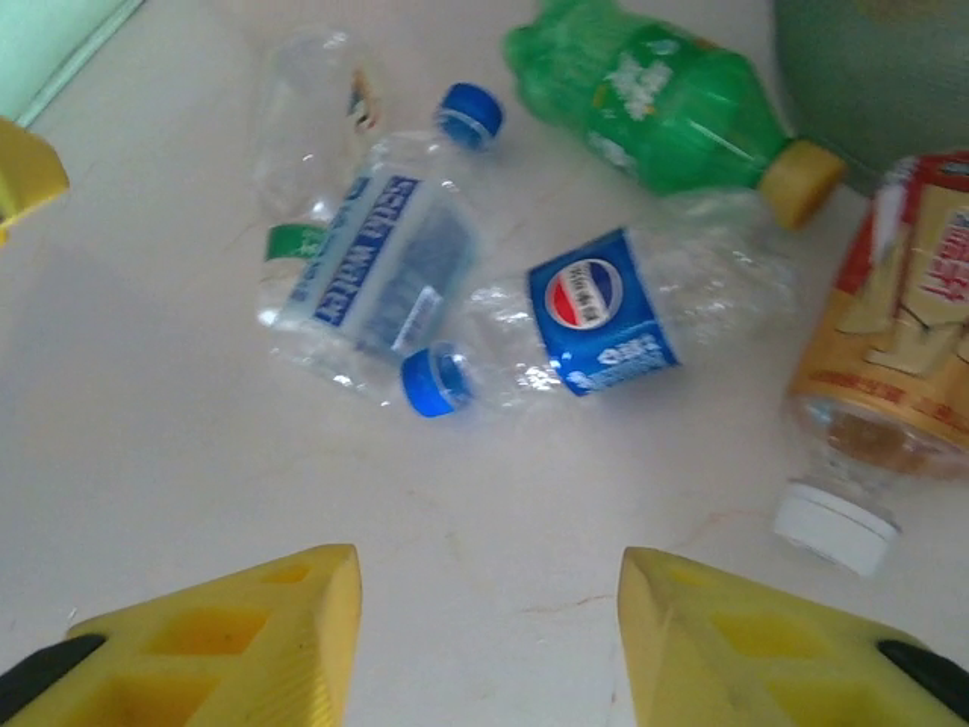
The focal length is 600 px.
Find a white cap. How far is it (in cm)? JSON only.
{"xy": [822, 523], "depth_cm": 17.6}
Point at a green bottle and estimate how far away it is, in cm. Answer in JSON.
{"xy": [674, 109], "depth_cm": 22.6}
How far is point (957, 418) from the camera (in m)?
0.161
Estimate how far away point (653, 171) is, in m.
0.245
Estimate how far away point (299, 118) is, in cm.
31.6
